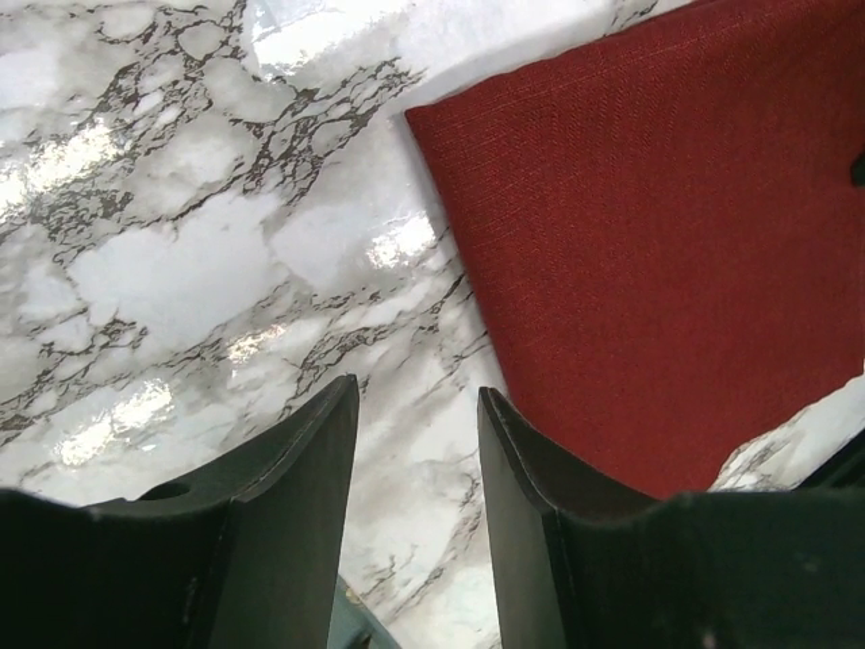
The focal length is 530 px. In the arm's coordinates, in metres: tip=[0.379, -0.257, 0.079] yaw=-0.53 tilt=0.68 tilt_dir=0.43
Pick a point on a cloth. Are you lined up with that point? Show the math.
Cloth: at (656, 208)
Spot straight below the gripper: (354, 334)
Offset right in the image: about 0.136 m
Offset up in the image: about 0.041 m
Image right, in the arm's axes = (cos(yaw), sin(yaw)) = (cos(-0.53), sin(-0.53)) = (0.863, -0.506)
Image up, in the arm's axes = (-sin(yaw), cos(yaw)) = (0.506, 0.863)
Move = offset right * image right + offset up * image up = 0.136 * (0.863, -0.506) + 0.041 * (0.506, 0.863) = (0.138, -0.033) m
Goal = tip + move = (0.379, -0.257) + (0.138, -0.033) = (0.517, -0.290) m
Distance to move = sqrt(0.138^2 + (-0.033)^2) = 0.142 m
Lined up (within 0.02 m)? 0.142 >= 0.02, so no
